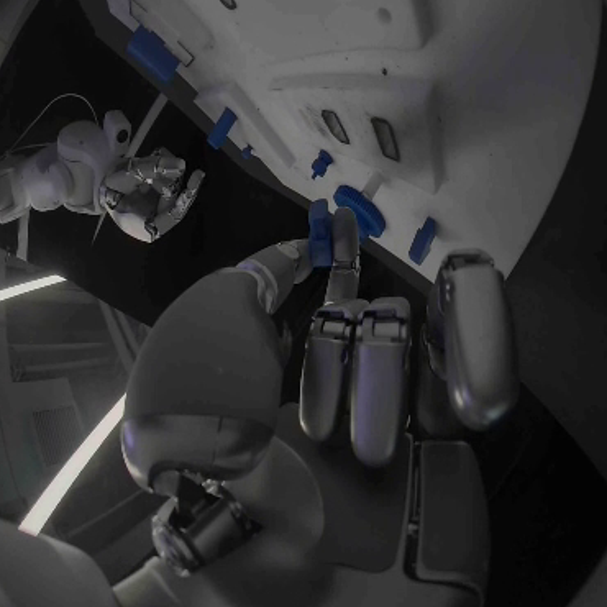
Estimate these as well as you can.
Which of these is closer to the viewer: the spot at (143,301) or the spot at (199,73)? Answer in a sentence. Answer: I'd say the spot at (199,73).
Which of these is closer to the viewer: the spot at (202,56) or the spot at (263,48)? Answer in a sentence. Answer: I'd say the spot at (263,48).
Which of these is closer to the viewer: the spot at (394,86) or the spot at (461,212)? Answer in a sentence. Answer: I'd say the spot at (394,86).
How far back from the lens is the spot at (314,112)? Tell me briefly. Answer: 11.6 centimetres or so.
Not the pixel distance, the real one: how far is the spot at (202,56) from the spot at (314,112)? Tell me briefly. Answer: 13.7 centimetres or so.
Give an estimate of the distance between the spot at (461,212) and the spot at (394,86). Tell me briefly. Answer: Roughly 7.2 centimetres in a straight line.
